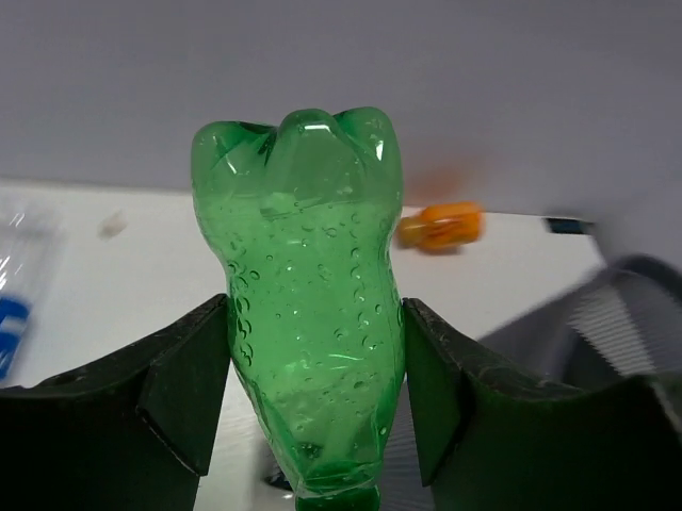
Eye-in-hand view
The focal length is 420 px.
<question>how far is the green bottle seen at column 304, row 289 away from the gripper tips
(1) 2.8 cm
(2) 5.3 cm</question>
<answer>1</answer>
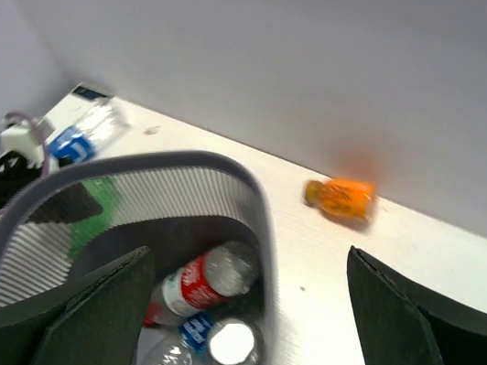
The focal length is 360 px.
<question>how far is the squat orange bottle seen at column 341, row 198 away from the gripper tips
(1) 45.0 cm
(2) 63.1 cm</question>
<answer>1</answer>
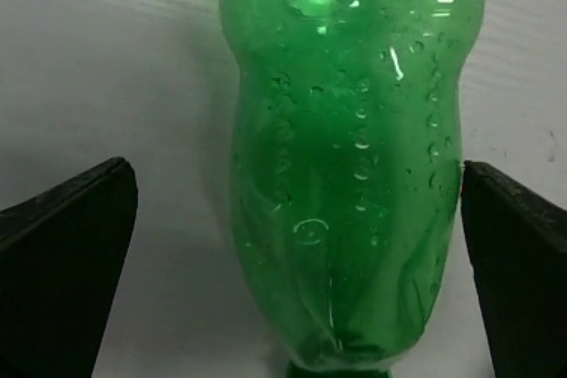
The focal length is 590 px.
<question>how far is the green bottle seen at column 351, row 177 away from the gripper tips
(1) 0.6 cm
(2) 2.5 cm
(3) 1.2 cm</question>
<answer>2</answer>
